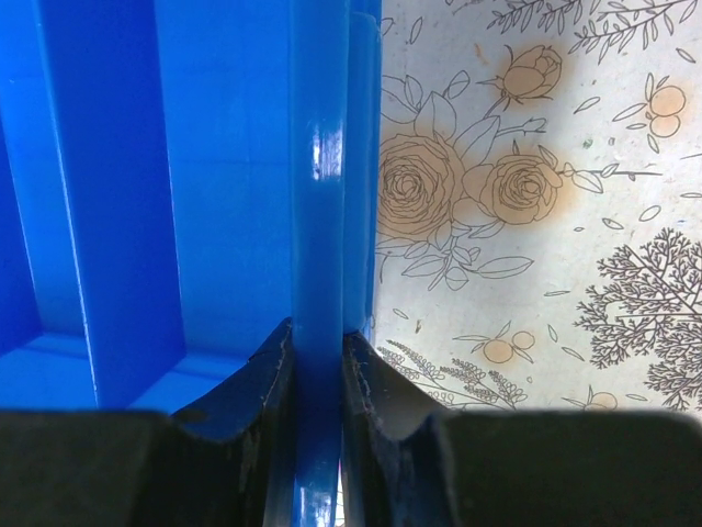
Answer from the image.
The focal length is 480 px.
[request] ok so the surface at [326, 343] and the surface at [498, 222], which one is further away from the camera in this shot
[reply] the surface at [498, 222]
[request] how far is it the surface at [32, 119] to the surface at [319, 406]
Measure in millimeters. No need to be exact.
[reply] roughly 180 millimetres
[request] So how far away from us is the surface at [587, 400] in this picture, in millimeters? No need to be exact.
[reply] roughly 200 millimetres
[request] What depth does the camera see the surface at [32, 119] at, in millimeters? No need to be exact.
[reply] roughly 195 millimetres
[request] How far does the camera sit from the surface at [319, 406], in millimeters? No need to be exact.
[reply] roughly 115 millimetres
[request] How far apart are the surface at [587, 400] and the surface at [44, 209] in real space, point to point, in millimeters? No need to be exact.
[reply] roughly 249 millimetres
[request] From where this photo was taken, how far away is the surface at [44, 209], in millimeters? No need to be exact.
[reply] roughly 205 millimetres
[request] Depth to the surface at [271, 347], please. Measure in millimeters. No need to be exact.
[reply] roughly 114 millimetres
